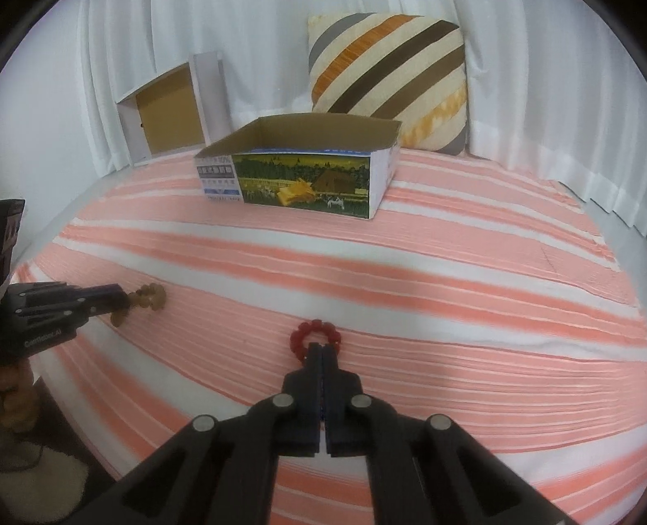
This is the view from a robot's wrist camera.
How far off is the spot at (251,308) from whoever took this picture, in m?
0.210 m
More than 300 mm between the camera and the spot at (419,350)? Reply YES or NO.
NO
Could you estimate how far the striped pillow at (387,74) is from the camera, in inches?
17.4 in
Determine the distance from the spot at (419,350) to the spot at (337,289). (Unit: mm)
89 mm
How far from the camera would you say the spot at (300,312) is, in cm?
20.5 cm
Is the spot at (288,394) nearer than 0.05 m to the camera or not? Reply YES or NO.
NO
